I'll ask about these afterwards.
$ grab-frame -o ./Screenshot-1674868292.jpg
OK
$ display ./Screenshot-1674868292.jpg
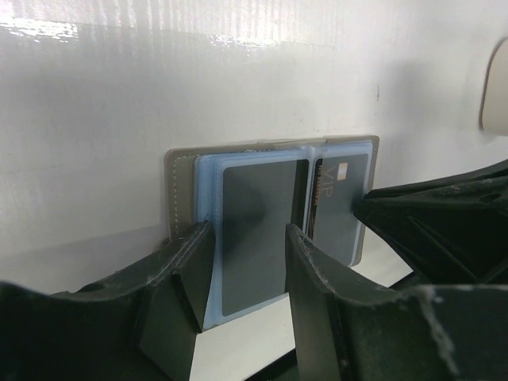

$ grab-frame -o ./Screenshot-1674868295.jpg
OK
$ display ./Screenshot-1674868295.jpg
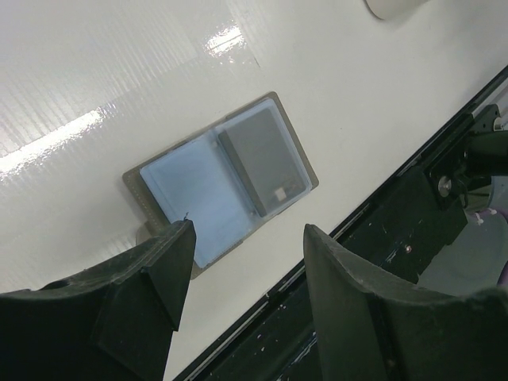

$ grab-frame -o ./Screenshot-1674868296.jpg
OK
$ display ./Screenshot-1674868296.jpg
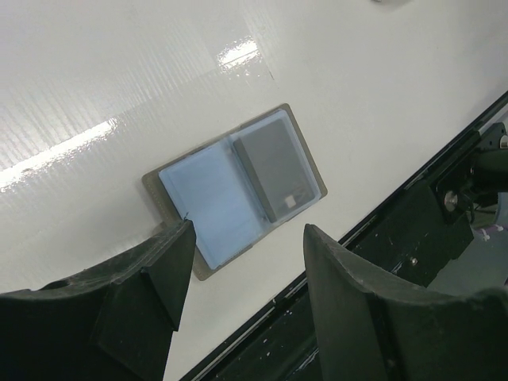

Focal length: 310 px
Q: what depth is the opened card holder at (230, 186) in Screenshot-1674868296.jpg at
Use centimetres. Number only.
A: 27.3
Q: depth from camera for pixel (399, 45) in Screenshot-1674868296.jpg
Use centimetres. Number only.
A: 37.9
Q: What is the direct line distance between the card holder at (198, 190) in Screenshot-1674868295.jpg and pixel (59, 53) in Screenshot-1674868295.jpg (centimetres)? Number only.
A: 13.5
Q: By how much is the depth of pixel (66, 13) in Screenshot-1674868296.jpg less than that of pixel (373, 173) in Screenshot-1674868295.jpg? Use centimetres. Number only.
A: 14.4
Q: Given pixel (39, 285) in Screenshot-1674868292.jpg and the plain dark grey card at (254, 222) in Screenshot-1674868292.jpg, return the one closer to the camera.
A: pixel (39, 285) in Screenshot-1674868292.jpg
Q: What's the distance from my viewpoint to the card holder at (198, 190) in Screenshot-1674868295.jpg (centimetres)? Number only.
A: 25.3
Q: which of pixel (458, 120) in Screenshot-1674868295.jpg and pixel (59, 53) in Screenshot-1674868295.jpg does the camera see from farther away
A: pixel (458, 120) in Screenshot-1674868295.jpg
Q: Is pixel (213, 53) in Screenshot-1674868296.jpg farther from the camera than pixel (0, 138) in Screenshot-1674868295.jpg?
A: Yes.
